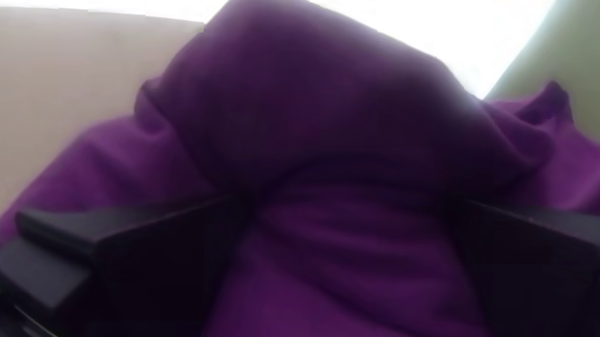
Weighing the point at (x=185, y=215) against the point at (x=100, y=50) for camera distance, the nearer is the point at (x=185, y=215).
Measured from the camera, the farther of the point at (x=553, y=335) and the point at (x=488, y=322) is the point at (x=488, y=322).
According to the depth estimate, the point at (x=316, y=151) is 84 mm from the camera.
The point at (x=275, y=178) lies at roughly 89 mm from the camera.
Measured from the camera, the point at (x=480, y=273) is 74 mm away.
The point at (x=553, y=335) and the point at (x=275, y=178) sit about 83 mm from each other.
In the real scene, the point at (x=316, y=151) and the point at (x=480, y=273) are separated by 59 mm, point to point.
